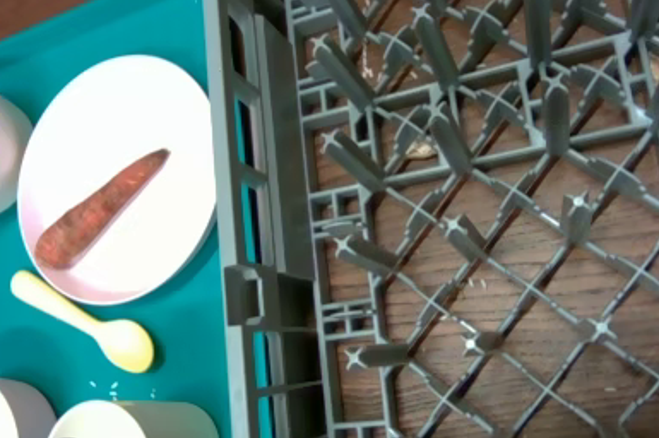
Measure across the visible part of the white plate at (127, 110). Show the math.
Physical span: about 18.1 cm
Edges: (116, 59), (116, 303)
Span in the image = 303 - 59 = 244 px
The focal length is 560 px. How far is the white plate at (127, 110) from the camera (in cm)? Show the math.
Depth = focal length * physical span / span in the image = 560 * 18.1 / 244 = 41.5 cm
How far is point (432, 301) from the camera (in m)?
0.315
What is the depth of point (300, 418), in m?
0.307
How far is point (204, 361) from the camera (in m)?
0.379
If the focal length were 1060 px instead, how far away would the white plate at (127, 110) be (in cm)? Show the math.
Depth = focal length * physical span / span in the image = 1060 * 18.1 / 244 = 78.6 cm
